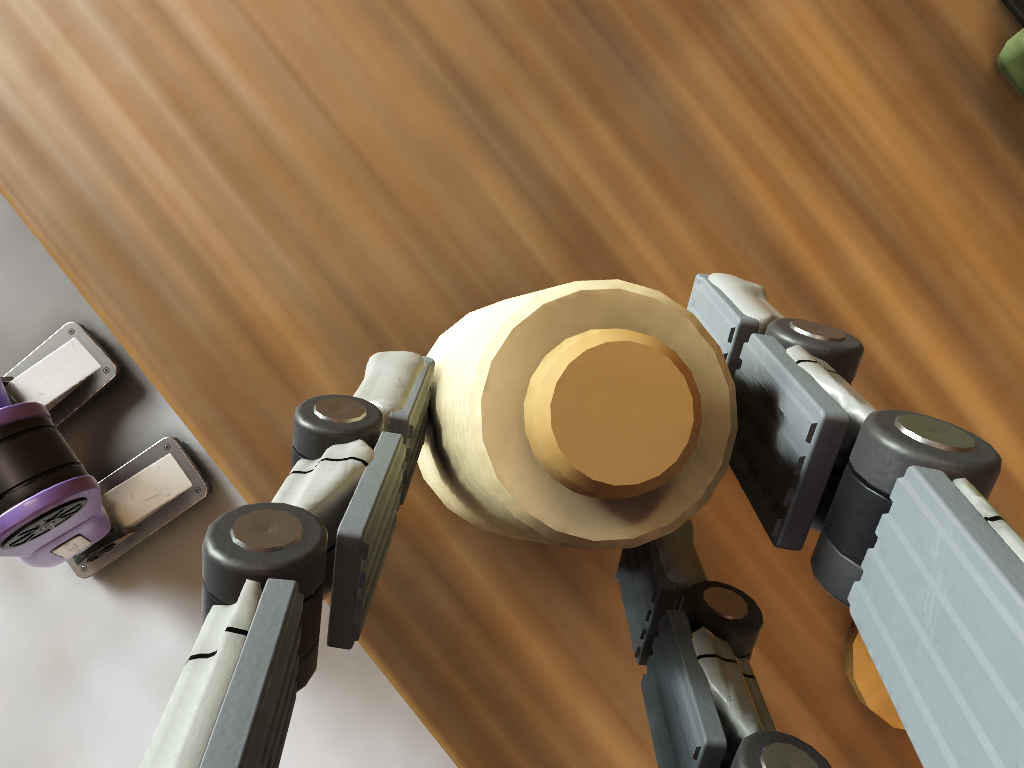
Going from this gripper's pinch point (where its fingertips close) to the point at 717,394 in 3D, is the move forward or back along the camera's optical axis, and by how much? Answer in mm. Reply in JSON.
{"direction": "back", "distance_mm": 46}

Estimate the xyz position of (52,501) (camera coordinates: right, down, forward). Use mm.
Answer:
(-349, 89, 580)

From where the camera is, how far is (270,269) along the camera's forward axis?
0.231 m

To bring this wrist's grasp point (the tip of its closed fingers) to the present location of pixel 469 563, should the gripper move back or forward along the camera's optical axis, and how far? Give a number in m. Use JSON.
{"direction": "forward", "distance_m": 0.084}

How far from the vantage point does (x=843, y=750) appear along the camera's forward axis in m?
0.234

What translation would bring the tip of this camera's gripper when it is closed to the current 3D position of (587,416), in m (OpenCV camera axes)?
(0.003, -0.011, -0.057)

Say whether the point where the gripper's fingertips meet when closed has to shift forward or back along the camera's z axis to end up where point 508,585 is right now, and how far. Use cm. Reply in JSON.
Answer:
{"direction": "forward", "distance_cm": 8.4}

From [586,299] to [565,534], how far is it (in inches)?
1.21

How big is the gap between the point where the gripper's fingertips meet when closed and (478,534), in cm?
9.1

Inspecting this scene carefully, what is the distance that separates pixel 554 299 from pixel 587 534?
0.031 meters

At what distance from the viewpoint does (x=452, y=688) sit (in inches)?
8.98

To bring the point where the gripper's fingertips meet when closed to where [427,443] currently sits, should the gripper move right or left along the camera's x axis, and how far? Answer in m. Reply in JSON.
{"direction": "left", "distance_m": 0.024}

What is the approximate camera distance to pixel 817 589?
236 mm

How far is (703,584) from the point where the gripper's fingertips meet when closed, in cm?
3.8

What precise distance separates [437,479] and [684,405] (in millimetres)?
96

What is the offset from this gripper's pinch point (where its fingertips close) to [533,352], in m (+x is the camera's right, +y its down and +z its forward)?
(-0.003, -0.019, -0.047)

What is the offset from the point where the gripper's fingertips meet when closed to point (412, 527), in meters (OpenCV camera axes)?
(-0.036, 0.028, 0.084)

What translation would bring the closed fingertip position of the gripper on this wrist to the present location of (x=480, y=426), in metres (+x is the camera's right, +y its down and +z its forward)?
(-0.010, -0.010, -0.048)

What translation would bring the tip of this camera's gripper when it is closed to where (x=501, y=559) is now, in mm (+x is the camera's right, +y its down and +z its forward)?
(-9, 38, 85)

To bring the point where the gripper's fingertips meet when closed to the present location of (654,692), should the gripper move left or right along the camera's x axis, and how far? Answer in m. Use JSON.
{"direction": "right", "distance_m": 0.020}
